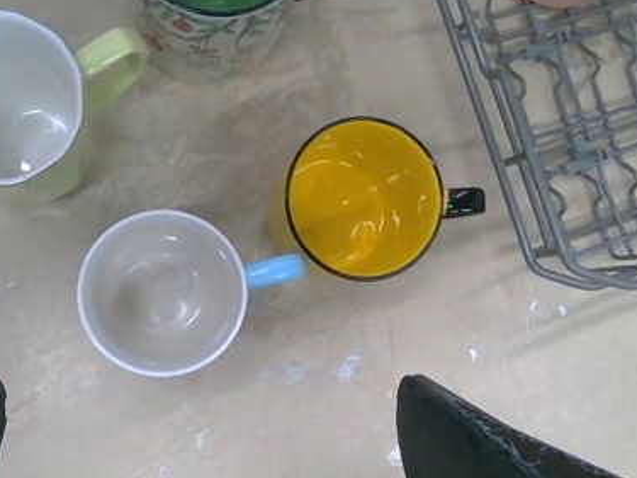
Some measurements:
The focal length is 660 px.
### In a mirrored, selfie-style preview of this shot, which way from the yellow mug at (360, 199) is the light blue mug at (165, 284): left or right?
right

### If I stand where the camera is, which way do I move my hand to go from the light blue mug at (165, 284) to the yellow mug at (360, 199), right or left?
right

